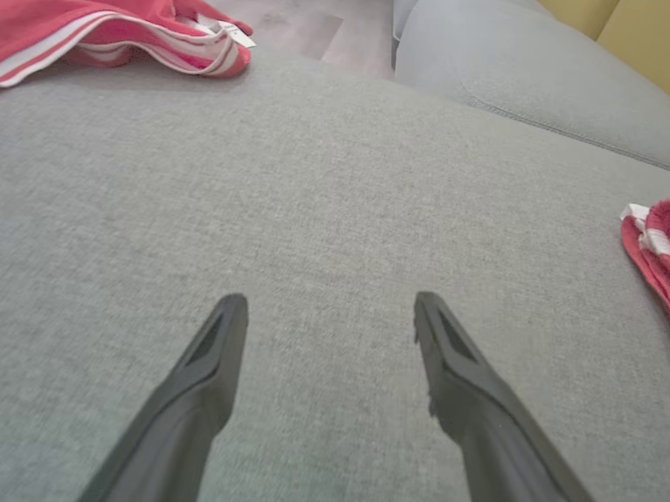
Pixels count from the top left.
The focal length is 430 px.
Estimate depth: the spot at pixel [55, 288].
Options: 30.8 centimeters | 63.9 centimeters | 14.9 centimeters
14.9 centimeters
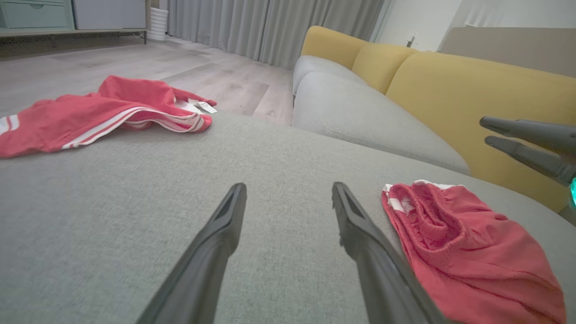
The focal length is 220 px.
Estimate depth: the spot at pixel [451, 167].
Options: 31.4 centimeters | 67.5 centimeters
67.5 centimeters
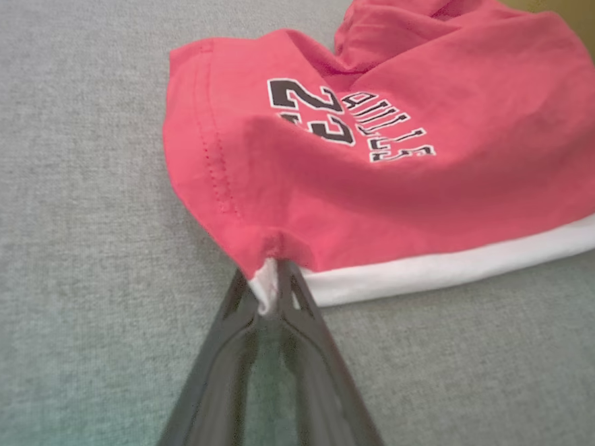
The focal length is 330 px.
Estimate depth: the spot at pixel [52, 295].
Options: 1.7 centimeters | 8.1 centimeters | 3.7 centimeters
8.1 centimeters
